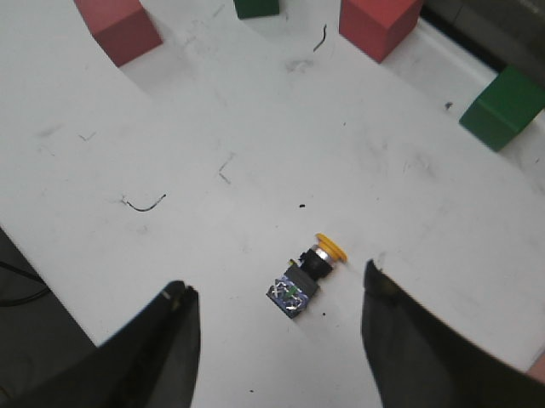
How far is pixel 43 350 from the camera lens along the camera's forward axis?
3.733ft

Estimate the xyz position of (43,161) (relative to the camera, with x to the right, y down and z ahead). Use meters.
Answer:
(-0.248, -0.036, 0.461)

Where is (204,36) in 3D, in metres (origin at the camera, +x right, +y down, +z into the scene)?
(-0.075, -0.181, 0.485)

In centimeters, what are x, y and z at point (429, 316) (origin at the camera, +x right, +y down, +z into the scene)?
(3.3, 2.5, 8.8)

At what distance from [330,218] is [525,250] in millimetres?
182

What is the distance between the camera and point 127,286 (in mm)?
419

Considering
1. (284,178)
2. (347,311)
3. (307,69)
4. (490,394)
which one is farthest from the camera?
(307,69)

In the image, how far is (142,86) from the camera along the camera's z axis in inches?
18.73

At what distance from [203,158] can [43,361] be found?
0.994 m

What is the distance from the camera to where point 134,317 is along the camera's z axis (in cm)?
9.1

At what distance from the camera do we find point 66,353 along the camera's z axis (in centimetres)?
113.0

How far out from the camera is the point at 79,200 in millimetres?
446

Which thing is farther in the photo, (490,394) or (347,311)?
(347,311)

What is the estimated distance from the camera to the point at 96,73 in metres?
0.484

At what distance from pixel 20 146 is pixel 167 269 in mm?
221

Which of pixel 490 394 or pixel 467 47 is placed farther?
pixel 467 47

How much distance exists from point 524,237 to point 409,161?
0.415 ft

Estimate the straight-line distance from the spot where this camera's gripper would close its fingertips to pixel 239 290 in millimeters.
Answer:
301

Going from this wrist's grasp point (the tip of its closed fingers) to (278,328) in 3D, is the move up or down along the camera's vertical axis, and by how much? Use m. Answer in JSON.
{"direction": "down", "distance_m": 0.095}

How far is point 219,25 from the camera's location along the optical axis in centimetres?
48.7

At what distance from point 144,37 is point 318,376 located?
0.393 meters

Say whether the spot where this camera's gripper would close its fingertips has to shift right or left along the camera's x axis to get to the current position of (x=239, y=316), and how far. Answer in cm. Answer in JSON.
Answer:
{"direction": "left", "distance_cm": 3.2}

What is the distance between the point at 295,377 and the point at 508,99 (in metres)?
0.318

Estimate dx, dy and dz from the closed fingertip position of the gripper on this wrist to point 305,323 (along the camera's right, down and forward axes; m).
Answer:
(0.030, 0.090, 0.280)

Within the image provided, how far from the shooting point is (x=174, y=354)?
93 millimetres

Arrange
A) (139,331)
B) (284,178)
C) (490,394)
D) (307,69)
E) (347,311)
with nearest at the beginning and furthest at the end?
(490,394) → (139,331) → (347,311) → (284,178) → (307,69)

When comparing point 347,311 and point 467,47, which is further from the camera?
point 467,47
